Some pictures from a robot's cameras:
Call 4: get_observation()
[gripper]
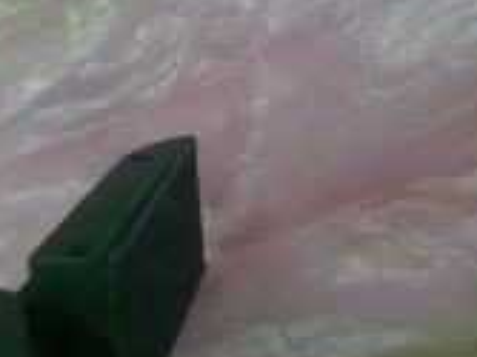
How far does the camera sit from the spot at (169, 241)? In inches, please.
3 inches
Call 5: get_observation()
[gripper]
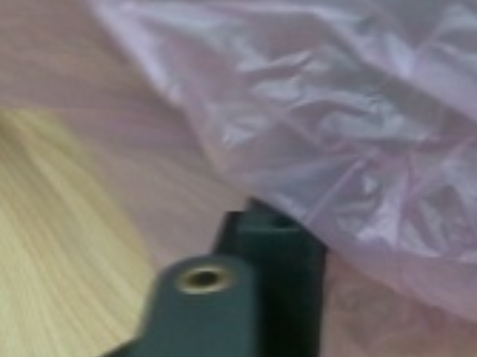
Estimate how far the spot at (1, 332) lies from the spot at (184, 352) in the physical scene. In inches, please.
8 inches
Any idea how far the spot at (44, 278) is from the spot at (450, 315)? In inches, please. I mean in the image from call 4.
2 inches
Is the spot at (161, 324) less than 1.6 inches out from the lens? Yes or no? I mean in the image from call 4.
no
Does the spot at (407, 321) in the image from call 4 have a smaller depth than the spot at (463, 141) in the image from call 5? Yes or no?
no
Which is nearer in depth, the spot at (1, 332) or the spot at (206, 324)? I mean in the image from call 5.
the spot at (206, 324)
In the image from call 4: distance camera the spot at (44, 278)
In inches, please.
3 inches
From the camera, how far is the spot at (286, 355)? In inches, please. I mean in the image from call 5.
3 inches
